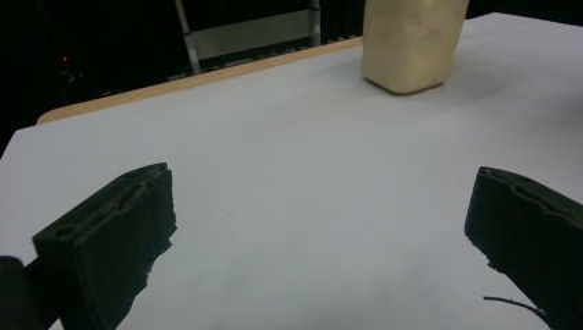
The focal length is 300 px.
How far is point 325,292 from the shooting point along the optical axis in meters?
0.164

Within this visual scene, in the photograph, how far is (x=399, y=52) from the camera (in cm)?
30.8

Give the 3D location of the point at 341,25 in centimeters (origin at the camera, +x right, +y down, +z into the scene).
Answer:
(39.7, -111.2, 236.3)

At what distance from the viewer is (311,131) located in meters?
0.293

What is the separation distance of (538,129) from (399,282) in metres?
0.218

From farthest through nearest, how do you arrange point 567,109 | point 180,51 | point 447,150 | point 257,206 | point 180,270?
point 180,51, point 567,109, point 447,150, point 257,206, point 180,270

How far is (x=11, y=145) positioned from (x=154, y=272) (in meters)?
0.265

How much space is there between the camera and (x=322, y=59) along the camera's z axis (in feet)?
1.475

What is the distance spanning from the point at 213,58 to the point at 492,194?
1.813m

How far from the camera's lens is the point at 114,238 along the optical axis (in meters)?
0.064

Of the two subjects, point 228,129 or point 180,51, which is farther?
point 180,51

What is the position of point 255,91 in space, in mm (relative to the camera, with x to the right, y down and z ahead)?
(-46, -93, 375)

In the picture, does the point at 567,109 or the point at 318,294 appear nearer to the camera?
the point at 318,294

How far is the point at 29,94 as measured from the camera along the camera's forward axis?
3.611 feet

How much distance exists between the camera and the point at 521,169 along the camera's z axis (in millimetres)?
229

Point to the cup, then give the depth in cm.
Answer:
(411, 41), 29.6 cm

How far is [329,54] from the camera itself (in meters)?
0.466

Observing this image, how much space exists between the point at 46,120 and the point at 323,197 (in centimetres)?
40.7
